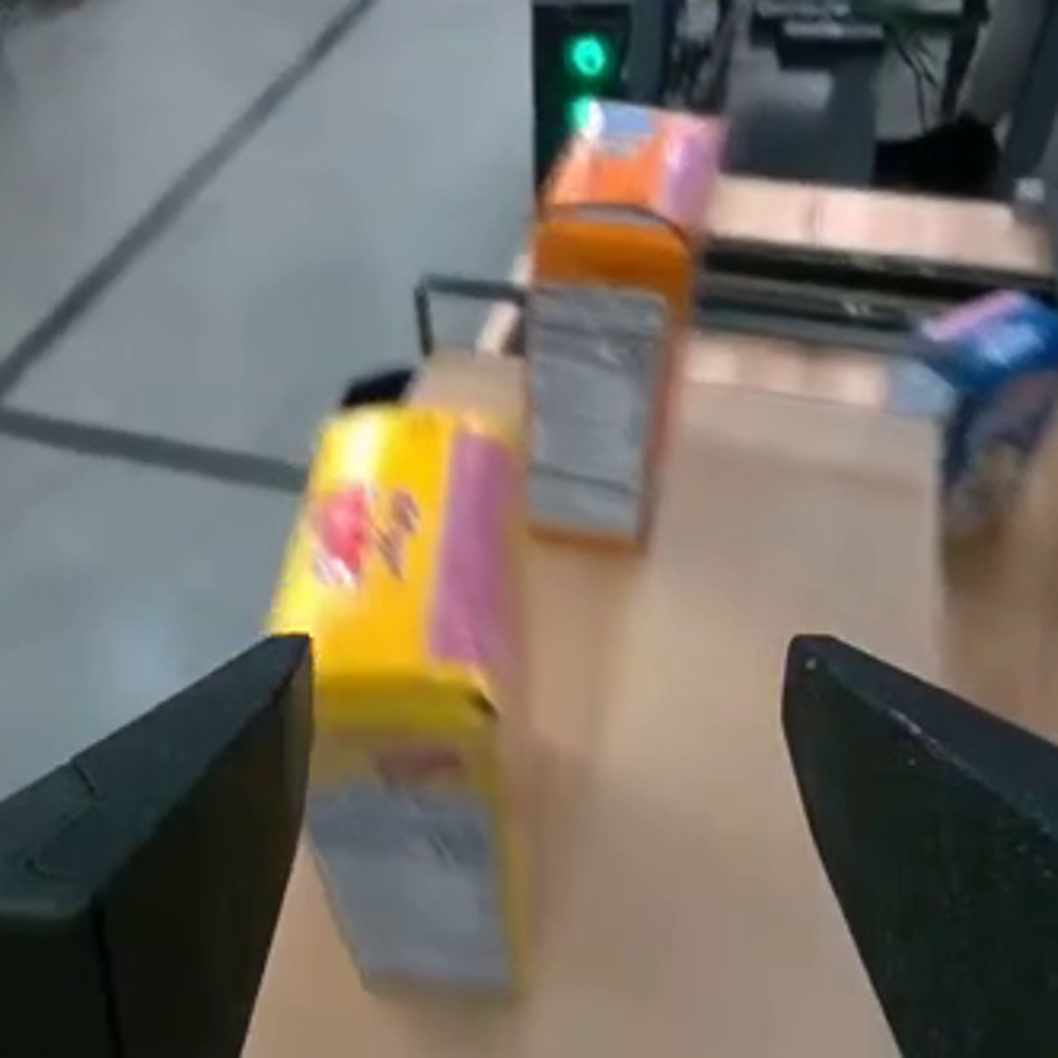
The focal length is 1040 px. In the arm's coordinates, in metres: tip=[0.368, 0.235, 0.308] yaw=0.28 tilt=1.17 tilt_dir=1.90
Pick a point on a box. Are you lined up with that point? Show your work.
Box: pixel (409, 533)
Spot straight below the gripper: below the picture
Error right in the picture ≈ -0.025 m
Error up in the picture ≈ 0.062 m
Picture right, in the arm's axes = (cos(yaw), sin(yaw)) = (cos(0.28), sin(0.28)) = (0.961, 0.276)
Picture up, in the arm's axes = (-sin(yaw), cos(yaw)) = (-0.276, 0.961)
Move = error right × picture right + error up × picture up = -0.025 × (0.961, 0.276) + 0.062 × (-0.276, 0.961) = (-0.041, 0.053) m
Target = tip + move = (0.368, 0.235) + (-0.041, 0.053) = (0.327, 0.288) m
Distance to move = √((-0.041)² + 0.053²) = 0.067 m
Lined up (within 0.02 m)? 0.067 ≥ 0.02, so no
